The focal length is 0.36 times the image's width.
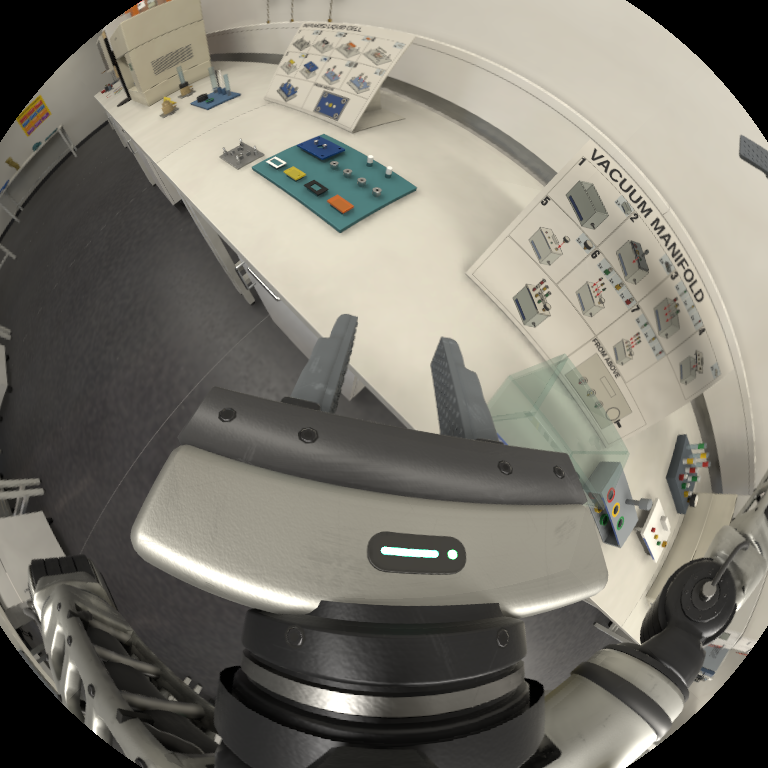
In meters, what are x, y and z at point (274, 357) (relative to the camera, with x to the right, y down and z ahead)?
(-0.518, -0.125, 1.220)

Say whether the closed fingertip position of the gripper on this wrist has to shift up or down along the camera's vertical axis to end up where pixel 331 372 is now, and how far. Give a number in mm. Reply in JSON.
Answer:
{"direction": "down", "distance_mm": 20}

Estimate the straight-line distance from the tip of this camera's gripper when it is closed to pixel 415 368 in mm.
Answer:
213

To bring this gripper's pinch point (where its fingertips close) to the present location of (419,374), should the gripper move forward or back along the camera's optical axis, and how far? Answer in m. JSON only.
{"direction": "forward", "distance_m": 0.210}

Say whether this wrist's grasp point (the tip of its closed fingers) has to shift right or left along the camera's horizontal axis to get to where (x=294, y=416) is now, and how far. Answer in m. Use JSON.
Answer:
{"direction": "left", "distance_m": 0.028}

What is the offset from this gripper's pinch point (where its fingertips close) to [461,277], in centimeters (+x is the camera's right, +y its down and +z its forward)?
(11.6, -14.5, 25.0)

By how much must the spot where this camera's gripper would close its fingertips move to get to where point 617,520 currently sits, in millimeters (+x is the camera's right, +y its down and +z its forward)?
(411, 268, 167)

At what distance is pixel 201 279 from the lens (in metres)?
1.226

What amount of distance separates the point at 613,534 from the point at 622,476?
0.144m

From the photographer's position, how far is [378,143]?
1.468 feet

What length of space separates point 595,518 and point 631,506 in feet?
0.265

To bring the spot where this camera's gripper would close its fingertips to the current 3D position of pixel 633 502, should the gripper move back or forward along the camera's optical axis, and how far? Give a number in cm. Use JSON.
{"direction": "forward", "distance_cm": 15.7}

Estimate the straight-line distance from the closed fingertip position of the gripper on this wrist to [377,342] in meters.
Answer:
0.212

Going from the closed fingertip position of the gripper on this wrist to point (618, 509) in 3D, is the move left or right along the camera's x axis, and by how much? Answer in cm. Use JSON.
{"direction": "right", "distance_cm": 40.9}

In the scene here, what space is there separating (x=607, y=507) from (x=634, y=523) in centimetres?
13.3

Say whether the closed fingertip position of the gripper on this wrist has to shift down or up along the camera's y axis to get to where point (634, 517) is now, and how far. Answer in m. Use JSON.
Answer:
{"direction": "down", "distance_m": 0.284}

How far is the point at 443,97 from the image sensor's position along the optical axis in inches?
18.20

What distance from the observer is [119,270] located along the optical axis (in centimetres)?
113.9

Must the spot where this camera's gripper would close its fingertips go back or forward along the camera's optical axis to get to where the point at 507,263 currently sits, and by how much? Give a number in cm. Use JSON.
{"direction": "forward", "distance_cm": 20.1}

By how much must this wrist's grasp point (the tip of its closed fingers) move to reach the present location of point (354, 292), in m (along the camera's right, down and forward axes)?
(-0.048, -0.105, 0.217)
